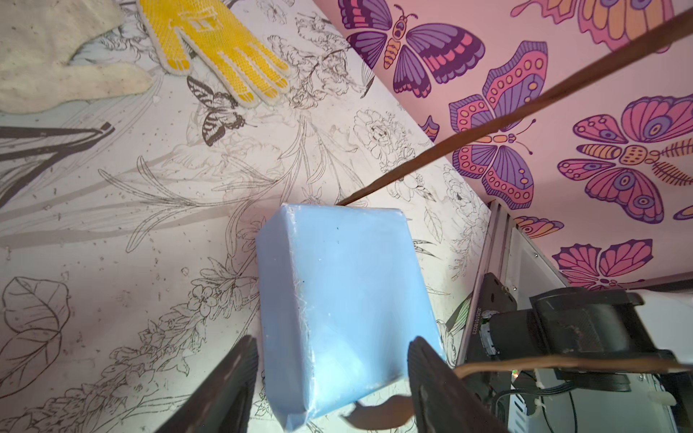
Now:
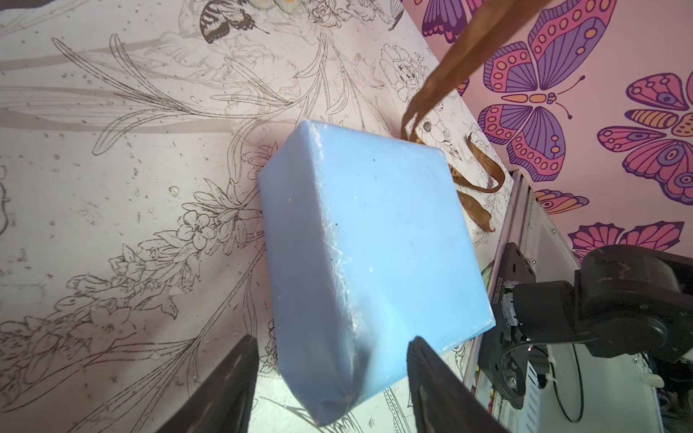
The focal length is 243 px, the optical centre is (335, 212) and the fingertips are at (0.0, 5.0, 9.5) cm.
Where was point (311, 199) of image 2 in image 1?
[287, 263]
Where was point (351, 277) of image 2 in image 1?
[313, 321]
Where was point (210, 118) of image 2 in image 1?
[211, 207]
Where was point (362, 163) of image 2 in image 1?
[330, 232]
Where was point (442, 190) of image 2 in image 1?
[400, 246]
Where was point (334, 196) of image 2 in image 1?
[304, 261]
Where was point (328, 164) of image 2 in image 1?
[300, 236]
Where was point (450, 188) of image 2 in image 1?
[407, 242]
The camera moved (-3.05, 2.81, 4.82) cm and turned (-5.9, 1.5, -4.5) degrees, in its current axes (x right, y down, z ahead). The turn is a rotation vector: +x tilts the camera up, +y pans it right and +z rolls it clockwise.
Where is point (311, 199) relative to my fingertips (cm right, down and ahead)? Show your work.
Same point in image 1: (287, 263)
Lens distortion: small, but non-square pixels can throw off triangulation
Depth: about 12.3 cm
Right of the camera = (x - centre x) * depth / focal length = (311 - 335) * 12.3 / 243 = -1.2 cm
Down from the camera = (y - centre y) * depth / focal length = (199 - 212) * 12.3 / 243 = -0.7 cm
From the fingertips = (right, down, depth) - fingertips = (-1.2, -0.7, 12.3) - (0.0, 5.0, 9.5) = (-1.2, -5.7, 2.8) cm
Between the fingers? no
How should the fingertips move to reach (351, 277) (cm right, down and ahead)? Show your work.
Same point in image 1: (313, 321)
Lens distortion: small
Corrected for the turn = (313, 321) rotated by (5.9, -1.5, 4.5) degrees = (300, 290)
Disparity in x = 300 - 351 = -51 px
Pixels from centre = 300 - 335 = -35 px
Depth = (focal length * move right - pixels from centre * move ahead) / disparity = (243 * (-3.05) - (-35) * 4.82) / (-51) = (-741.15 - (-168.7)) / (-51) = -572.45 / (-51) = 11.2 cm
Right of the camera: about 0.7 cm
Down from the camera: about 2.8 cm
From the fingertips = (right, down, depth) - fingertips = (0.7, 2.8, 11.2) - (0.0, 5.0, 9.5) = (0.7, -2.2, 1.7) cm
Between the fingers? no
